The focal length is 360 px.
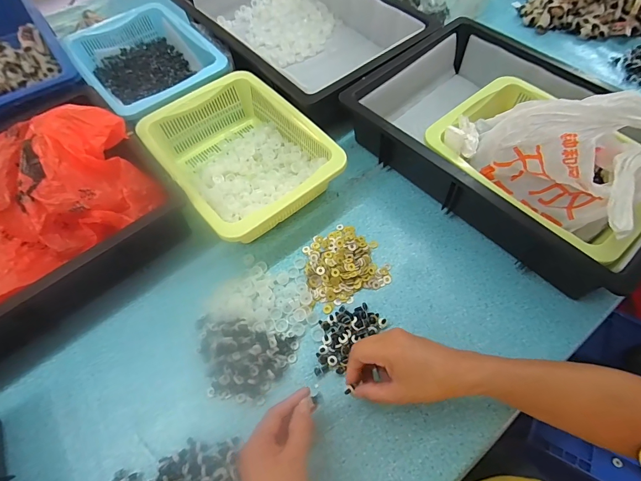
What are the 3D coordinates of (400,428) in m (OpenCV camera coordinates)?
(0.090, 0.208, 0.394)

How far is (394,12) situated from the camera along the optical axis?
25.99 inches

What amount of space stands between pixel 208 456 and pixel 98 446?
0.405 feet

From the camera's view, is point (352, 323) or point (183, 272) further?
point (183, 272)

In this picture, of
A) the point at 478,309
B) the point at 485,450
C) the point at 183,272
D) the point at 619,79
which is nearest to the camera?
the point at 485,450

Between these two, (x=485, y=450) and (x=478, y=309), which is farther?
(x=478, y=309)

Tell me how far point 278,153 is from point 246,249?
0.169 m

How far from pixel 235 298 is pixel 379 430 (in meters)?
0.235

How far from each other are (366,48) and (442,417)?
0.686m

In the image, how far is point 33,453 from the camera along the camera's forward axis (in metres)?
0.409

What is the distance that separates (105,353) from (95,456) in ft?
0.374

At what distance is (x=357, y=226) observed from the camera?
53.3cm

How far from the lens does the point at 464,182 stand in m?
0.450

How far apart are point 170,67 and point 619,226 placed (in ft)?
2.578

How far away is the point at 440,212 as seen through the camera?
1.756ft

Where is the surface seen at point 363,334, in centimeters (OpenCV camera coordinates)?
(5.4, 11.6, 44.2)

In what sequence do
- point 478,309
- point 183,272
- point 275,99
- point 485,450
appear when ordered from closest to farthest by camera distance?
point 485,450 < point 478,309 < point 183,272 < point 275,99

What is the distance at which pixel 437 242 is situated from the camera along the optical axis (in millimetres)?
511

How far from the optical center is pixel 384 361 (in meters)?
0.349

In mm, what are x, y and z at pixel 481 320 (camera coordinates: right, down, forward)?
(205, 102, 448)

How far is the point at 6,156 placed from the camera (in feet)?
1.747

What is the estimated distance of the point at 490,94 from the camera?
529mm

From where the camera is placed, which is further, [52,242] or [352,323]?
[52,242]
